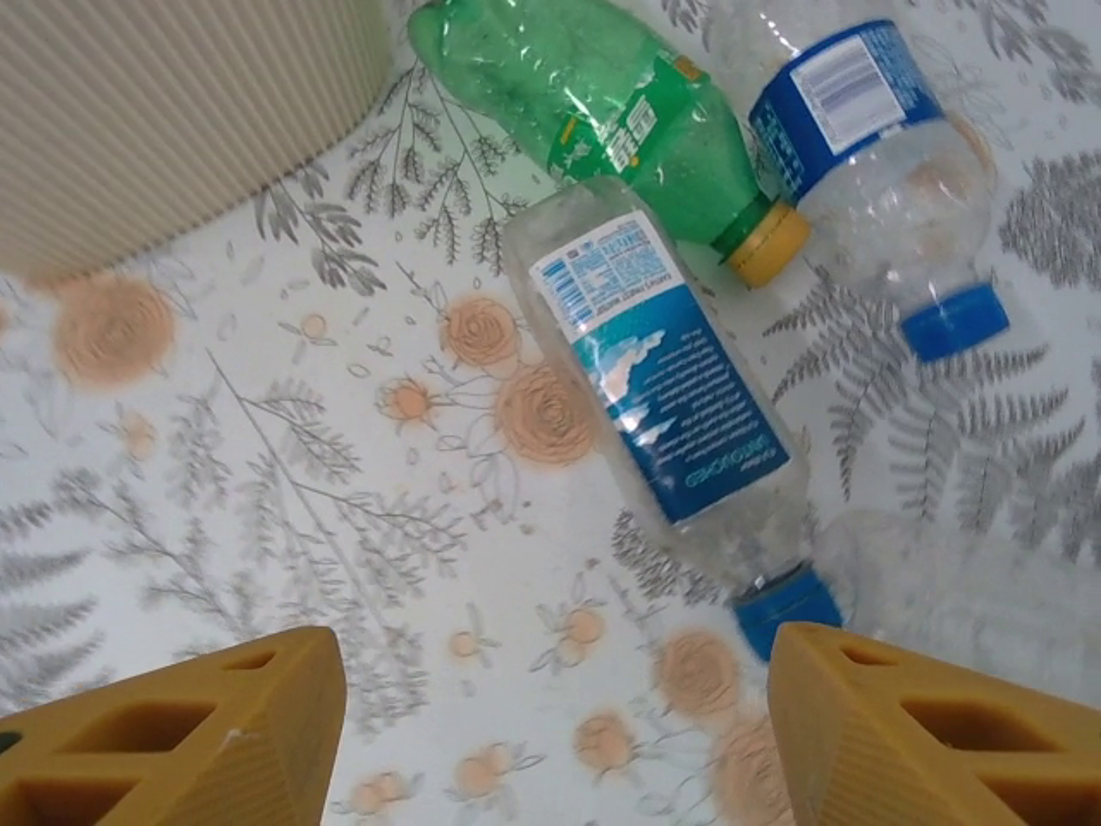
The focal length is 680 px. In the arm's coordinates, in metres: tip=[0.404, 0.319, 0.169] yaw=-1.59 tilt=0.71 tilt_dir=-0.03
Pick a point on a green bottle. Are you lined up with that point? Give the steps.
Green bottle: pixel (594, 107)
Spot straight below the gripper: (552, 616)
Gap right in the image ≈ 0.014 m
Gap up in the image ≈ 0.162 m
Image right, in the arm's axes = (cos(yaw), sin(yaw)) = (cos(-1.59), sin(-1.59)) = (-0.019, -1.000)
Image up, in the arm's axes = (-sin(yaw), cos(yaw)) = (1.000, -0.019)
Move = gap right · image right + gap up · image up = 0.014 · (-0.019, -1.000) + 0.162 · (1.000, -0.019) = (0.162, -0.017) m
Target = tip + move = (0.404, 0.319) + (0.162, -0.017) = (0.566, 0.302) m
Distance to move = √(0.162² + (-0.017)²) = 0.163 m
Lined up (within 0.02 m)? 0.163 ≥ 0.02, so no
